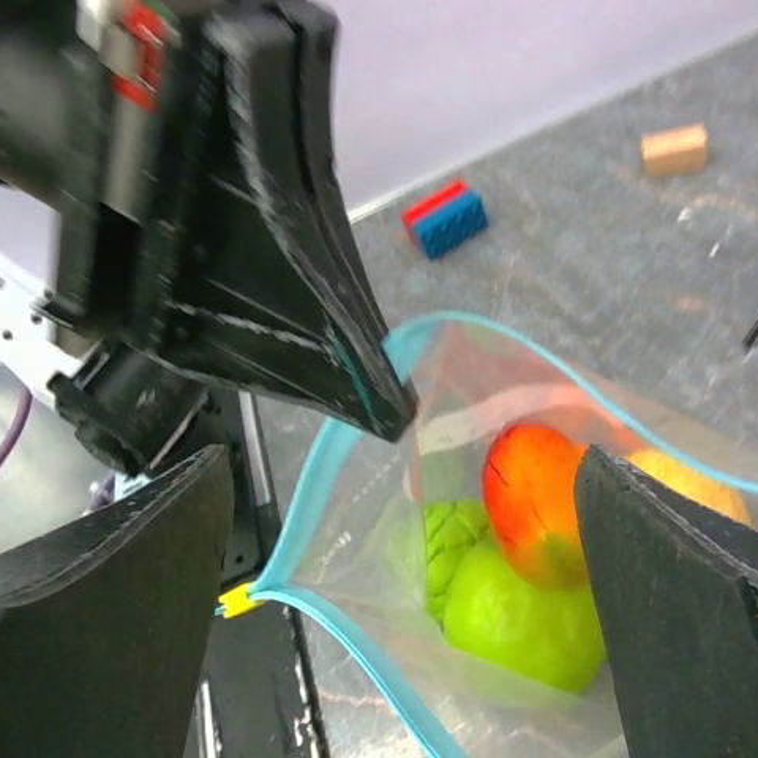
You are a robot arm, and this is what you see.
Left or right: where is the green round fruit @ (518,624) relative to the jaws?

right

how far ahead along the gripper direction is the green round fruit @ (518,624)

26 mm

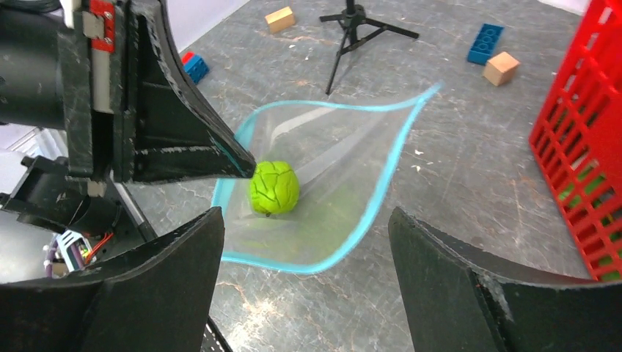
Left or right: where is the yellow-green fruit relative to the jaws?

left

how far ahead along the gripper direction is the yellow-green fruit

153 mm

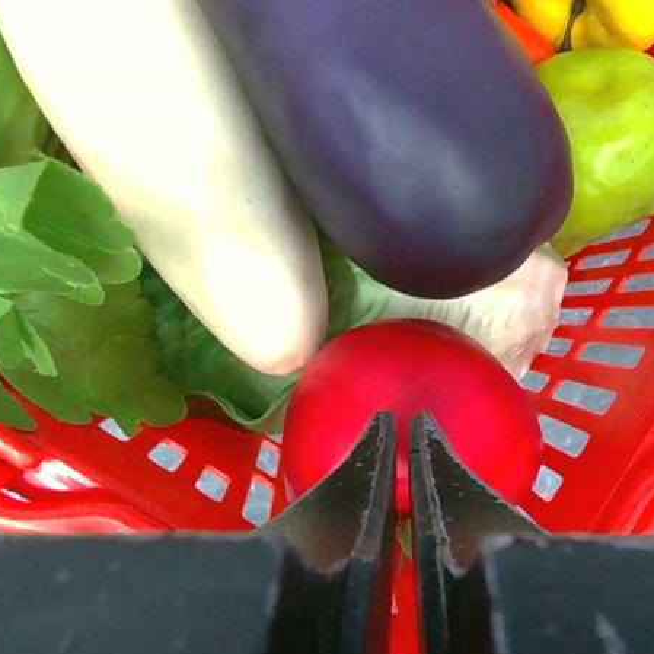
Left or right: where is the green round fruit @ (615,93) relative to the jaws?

right

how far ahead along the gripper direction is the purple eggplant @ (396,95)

62 mm

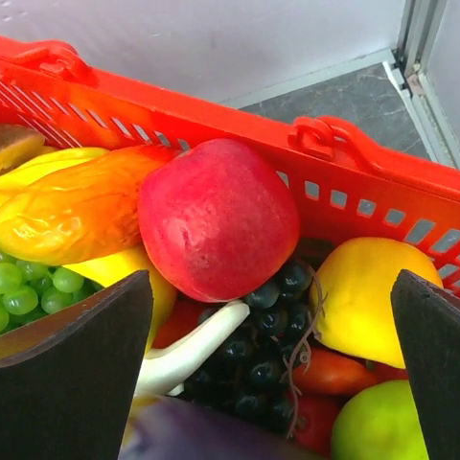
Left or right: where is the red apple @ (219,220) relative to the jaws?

left

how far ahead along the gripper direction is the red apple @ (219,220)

32 mm

